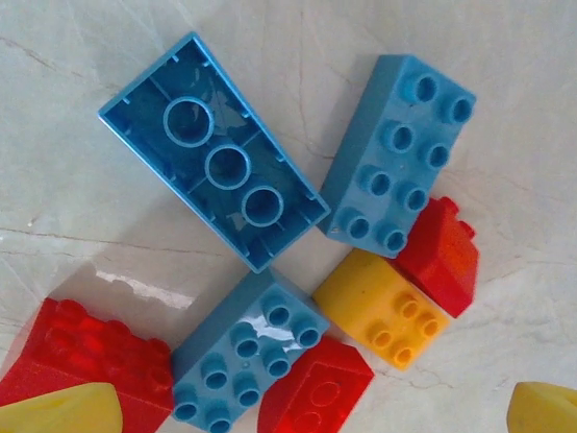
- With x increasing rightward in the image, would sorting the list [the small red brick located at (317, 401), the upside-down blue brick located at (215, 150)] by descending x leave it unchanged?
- yes
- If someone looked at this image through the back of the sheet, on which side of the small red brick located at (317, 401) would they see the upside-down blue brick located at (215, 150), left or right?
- right
